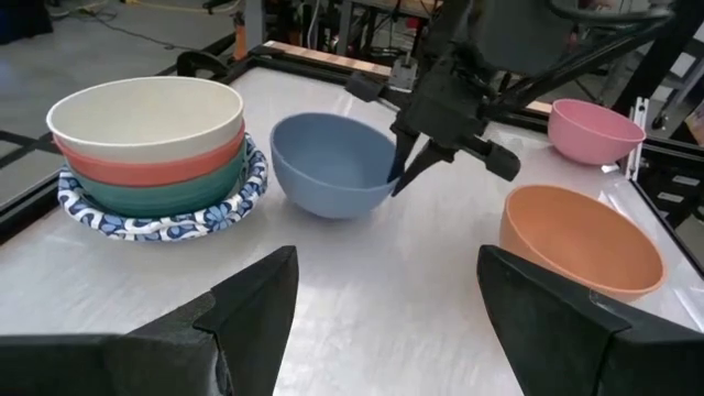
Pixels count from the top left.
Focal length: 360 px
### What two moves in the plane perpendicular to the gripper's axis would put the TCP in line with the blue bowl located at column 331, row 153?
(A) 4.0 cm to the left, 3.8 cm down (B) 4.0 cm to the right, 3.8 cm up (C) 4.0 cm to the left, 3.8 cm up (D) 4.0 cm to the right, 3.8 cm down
(A) 4.0 cm to the left, 3.8 cm down

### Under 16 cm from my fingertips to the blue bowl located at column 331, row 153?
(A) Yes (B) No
(B) No

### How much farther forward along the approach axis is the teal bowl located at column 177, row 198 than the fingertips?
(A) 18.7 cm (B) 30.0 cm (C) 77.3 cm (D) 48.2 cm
(A) 18.7 cm

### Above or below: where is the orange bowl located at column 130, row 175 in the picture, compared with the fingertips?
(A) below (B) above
(B) above

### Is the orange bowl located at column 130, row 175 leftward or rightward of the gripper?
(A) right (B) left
(B) left

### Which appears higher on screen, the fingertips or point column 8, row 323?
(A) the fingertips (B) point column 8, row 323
(A) the fingertips

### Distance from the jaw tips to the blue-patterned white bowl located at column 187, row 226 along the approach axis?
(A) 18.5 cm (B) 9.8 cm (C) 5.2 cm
(A) 18.5 cm

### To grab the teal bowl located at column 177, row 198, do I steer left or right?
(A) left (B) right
(A) left

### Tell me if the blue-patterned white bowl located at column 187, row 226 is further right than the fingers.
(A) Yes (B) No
(B) No

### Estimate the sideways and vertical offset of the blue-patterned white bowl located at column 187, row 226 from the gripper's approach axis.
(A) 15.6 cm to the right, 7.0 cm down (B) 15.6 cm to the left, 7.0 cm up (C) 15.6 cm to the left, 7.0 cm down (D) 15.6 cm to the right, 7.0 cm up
(C) 15.6 cm to the left, 7.0 cm down

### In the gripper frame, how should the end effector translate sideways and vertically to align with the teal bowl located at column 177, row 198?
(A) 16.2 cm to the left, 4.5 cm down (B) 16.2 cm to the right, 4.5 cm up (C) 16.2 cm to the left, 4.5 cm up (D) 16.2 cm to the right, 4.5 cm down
(A) 16.2 cm to the left, 4.5 cm down

